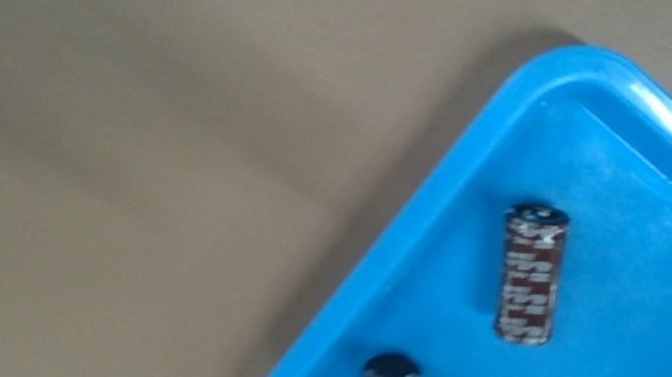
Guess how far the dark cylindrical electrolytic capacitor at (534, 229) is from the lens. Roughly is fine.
About 0.28 metres
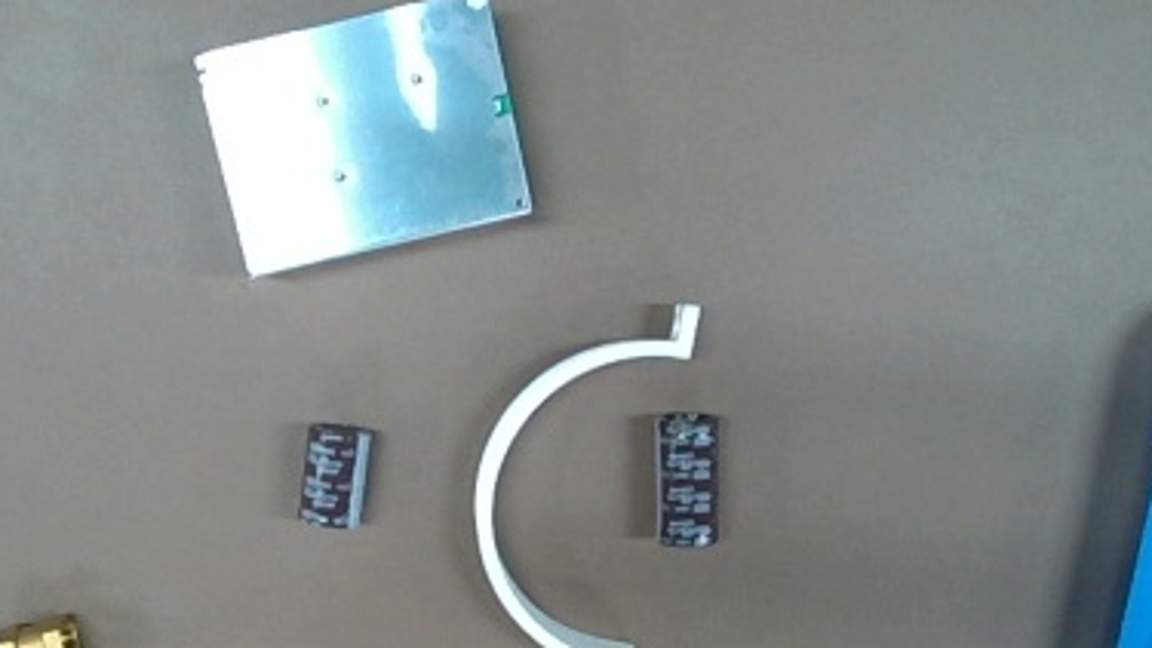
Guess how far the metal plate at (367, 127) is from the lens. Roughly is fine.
About 0.52 metres
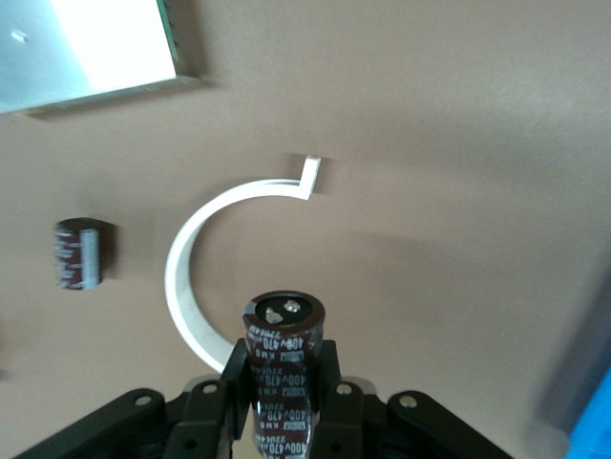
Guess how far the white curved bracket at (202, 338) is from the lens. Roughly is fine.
About 0.29 metres
